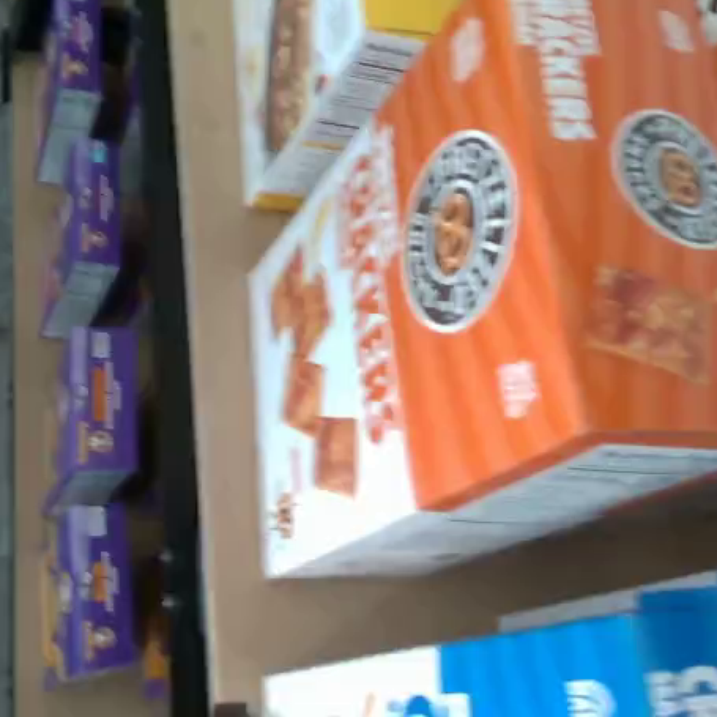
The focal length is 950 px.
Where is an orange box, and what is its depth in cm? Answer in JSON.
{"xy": [552, 347], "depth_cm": 22.3}
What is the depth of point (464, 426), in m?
0.255
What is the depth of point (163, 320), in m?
0.465
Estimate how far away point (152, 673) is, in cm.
91.3
